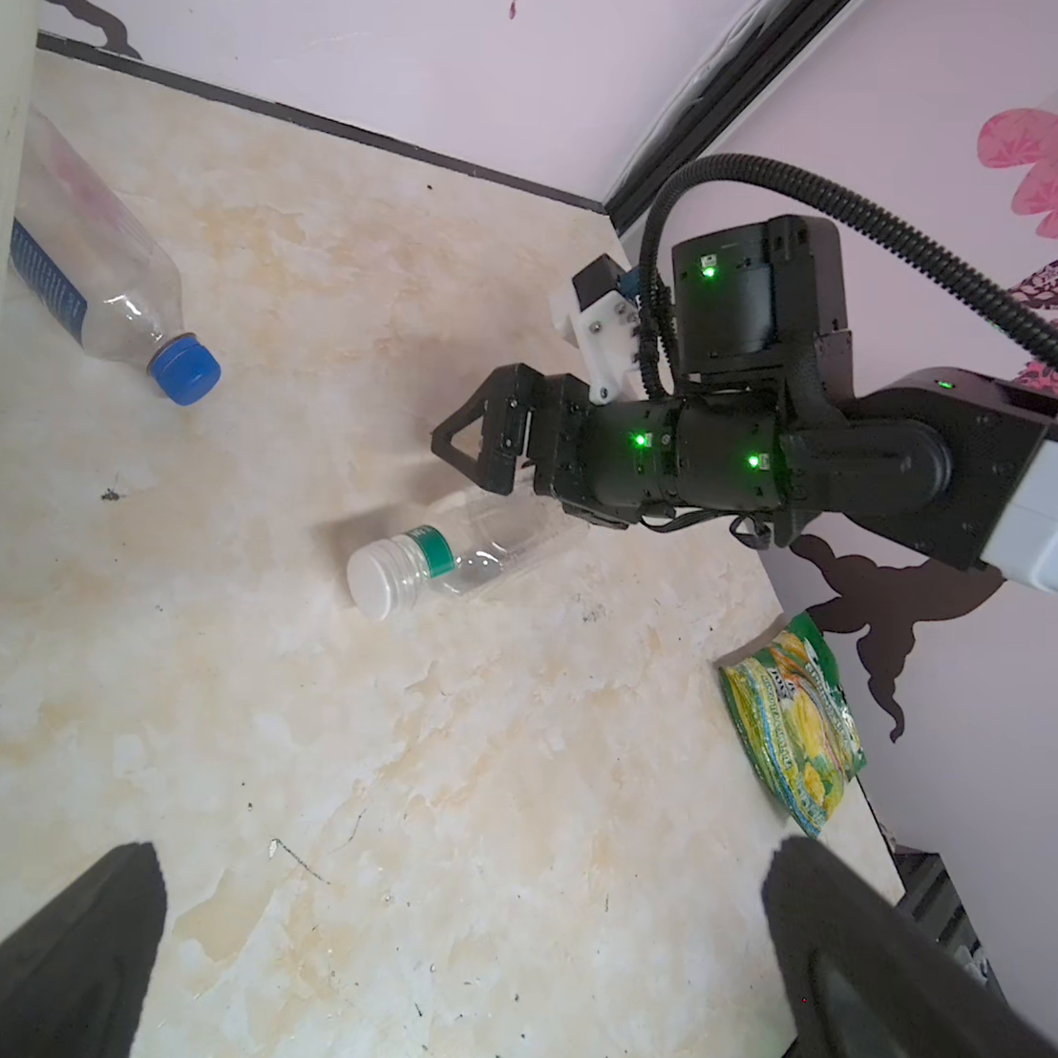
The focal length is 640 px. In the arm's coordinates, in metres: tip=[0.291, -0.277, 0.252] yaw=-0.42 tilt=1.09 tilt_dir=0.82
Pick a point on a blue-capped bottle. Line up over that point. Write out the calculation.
Blue-capped bottle: at (102, 274)
Spot straight below the gripper: (149, 911)
Offset right in the picture ≈ -0.088 m
Offset up in the picture ≈ 0.252 m
Picture right, in the arm's axes = (cos(yaw), sin(yaw)) = (cos(-0.42), sin(-0.42)) = (0.913, -0.408)
Picture up, in the arm's axes = (-sin(yaw), cos(yaw)) = (0.408, 0.913)
Move = offset right × picture right + offset up × picture up = -0.088 × (0.913, -0.408) + 0.252 × (0.408, 0.913) = (0.022, 0.266) m
New position = tip + move = (0.291, -0.277) + (0.022, 0.266) = (0.313, -0.011) m
Distance to move = √(0.022² + 0.266²) = 0.267 m
Already lined up (within 0.02 m)? 0.267 ≥ 0.02, so no
